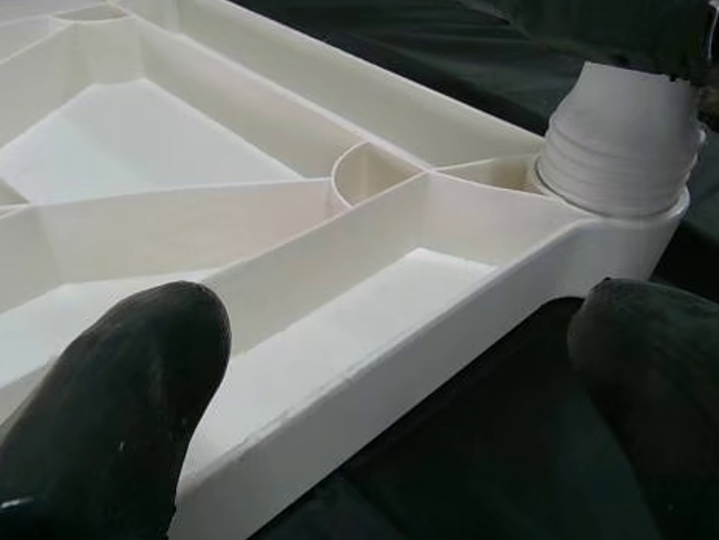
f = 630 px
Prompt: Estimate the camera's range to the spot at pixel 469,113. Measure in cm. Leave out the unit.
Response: 22.4

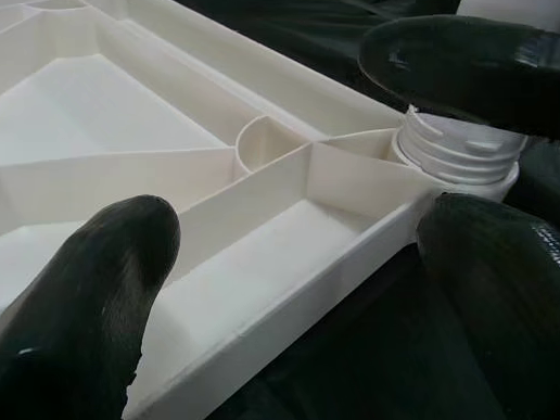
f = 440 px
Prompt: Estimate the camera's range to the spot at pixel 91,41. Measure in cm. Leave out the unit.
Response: 26.3

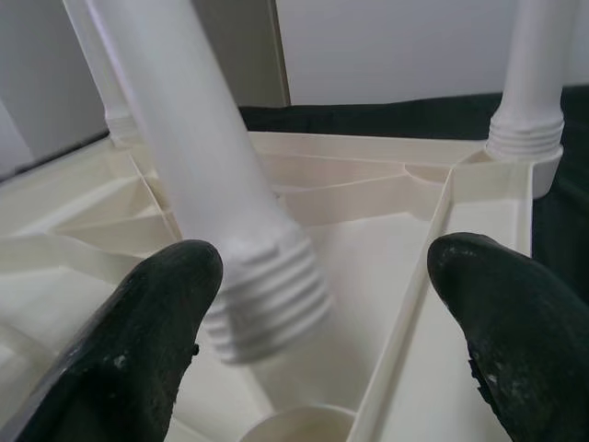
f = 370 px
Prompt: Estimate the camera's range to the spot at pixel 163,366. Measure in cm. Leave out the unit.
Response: 6.6

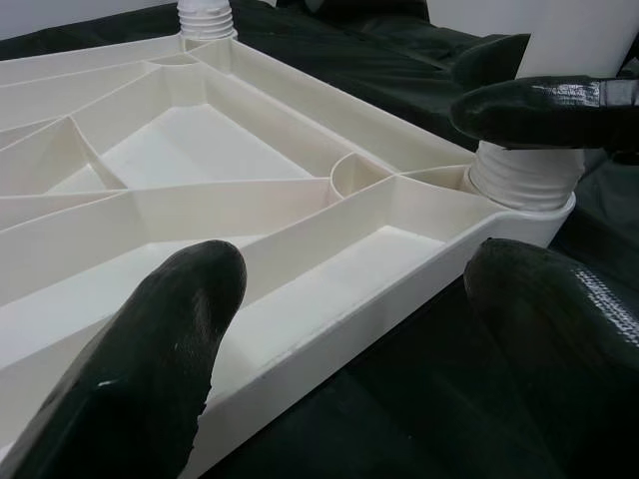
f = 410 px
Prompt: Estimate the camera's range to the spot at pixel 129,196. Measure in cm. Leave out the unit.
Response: 16.3

